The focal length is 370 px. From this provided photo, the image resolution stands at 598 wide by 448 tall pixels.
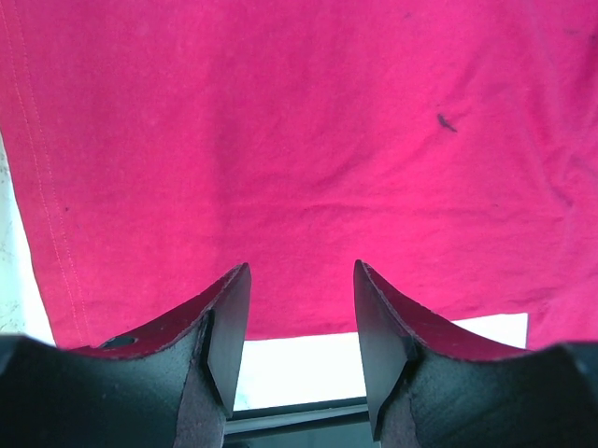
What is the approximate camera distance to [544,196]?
12.27 inches

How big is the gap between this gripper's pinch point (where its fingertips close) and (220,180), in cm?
11.9

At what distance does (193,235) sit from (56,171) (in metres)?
0.090

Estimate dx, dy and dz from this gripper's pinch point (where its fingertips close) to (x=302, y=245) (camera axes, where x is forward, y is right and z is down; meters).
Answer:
(0.123, 0.000, -0.004)

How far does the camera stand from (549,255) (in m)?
0.336

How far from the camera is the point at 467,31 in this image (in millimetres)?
251

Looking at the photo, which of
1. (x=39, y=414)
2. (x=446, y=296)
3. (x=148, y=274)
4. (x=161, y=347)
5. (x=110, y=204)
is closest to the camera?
(x=39, y=414)

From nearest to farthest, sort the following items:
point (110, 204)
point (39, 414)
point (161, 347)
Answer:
point (39, 414) → point (161, 347) → point (110, 204)

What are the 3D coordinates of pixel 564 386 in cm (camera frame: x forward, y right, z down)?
(3.3, 2.4, 1.5)

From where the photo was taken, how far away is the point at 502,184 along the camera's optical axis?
298mm

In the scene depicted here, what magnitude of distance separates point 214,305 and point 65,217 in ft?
0.602

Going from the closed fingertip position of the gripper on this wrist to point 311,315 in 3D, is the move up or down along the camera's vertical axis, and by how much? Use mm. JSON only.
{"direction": "down", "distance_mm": 54}

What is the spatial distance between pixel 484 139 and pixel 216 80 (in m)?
0.202

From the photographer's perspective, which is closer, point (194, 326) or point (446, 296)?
point (194, 326)

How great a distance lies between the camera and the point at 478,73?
26.2 centimetres

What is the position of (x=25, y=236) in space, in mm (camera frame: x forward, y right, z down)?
(225, -173, 7)

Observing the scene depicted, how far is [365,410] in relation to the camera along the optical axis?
13.54 inches

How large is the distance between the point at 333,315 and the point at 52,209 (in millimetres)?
211

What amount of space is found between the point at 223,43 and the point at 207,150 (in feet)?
0.213

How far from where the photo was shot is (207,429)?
8.4 cm

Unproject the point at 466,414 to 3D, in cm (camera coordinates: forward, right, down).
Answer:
(5.3, 2.4, 2.8)

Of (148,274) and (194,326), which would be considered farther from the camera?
(148,274)

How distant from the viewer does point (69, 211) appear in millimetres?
227

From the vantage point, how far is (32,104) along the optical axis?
20.5cm

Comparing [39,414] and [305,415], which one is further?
[305,415]

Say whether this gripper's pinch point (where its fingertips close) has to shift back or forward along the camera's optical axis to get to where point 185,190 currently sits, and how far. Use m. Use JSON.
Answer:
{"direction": "forward", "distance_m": 0.091}

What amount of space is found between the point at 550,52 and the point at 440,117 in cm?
9.9
